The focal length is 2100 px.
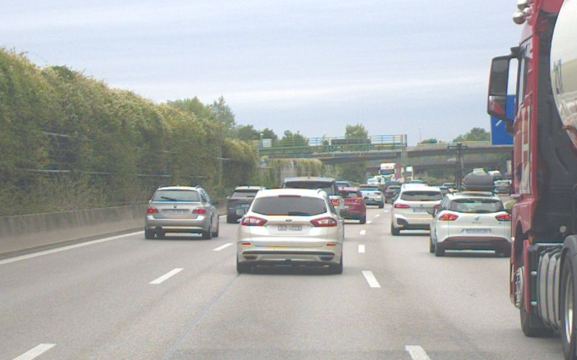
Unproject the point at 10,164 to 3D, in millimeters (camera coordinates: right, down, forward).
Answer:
(-6018, -330, 45545)

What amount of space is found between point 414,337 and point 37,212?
25.8m

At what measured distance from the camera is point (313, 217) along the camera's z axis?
34375mm

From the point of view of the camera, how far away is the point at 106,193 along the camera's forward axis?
63.4 metres

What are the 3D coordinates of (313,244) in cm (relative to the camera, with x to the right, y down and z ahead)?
(41, 104, 3427)

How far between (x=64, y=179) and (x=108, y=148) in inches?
378

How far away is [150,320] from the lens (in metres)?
23.3

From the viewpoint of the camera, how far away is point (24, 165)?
4837 centimetres

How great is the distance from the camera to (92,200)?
57.9 metres

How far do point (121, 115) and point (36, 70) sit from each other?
15700 millimetres

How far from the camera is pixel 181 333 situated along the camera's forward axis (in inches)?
835

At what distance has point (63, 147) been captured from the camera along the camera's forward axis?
54466mm

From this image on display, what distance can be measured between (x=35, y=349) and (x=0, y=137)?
2587cm

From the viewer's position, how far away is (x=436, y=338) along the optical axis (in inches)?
818

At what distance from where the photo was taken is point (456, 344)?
2020 centimetres

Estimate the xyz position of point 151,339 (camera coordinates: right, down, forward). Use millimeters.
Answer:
(-1316, 1526, 20169)
